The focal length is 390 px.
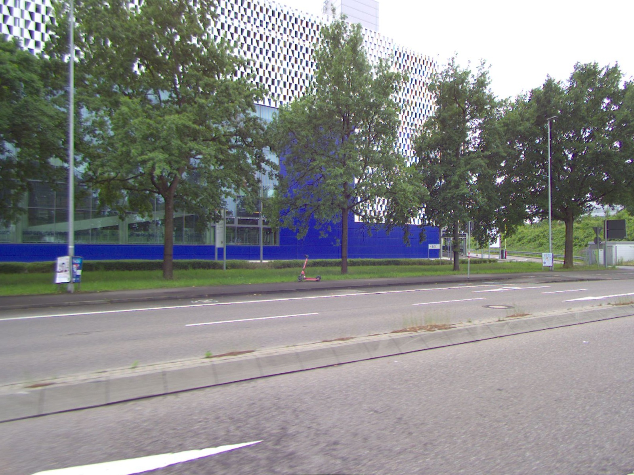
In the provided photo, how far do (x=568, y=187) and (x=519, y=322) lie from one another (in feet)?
89.2

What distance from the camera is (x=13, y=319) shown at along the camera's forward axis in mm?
8828

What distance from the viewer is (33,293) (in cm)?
1306

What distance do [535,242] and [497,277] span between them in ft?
211

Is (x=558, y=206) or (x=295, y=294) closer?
(x=295, y=294)

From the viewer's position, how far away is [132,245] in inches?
1480

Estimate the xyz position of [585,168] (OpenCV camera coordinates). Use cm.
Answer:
(1866, -460, 2644)

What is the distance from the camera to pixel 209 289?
13.9 meters

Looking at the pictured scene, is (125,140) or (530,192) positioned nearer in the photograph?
(125,140)

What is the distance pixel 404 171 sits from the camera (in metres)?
25.4

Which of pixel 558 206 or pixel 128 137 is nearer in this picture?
pixel 128 137

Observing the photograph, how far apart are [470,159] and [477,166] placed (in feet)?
2.26

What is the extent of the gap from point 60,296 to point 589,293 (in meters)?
16.4

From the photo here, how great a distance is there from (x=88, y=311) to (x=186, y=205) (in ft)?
37.7

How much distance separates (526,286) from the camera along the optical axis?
579 inches

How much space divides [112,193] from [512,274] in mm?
24345

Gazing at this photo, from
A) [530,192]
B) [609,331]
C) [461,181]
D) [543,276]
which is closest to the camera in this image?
[609,331]

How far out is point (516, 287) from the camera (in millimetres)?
14472

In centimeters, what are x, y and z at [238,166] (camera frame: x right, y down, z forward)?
(-449, -396, 2272)

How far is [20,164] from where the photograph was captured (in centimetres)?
1778

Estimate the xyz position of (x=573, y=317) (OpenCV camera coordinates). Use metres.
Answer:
(5.01, 1.50, 7.44)

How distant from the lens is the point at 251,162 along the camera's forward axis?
22832 millimetres

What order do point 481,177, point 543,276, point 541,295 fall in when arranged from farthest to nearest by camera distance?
point 481,177
point 543,276
point 541,295
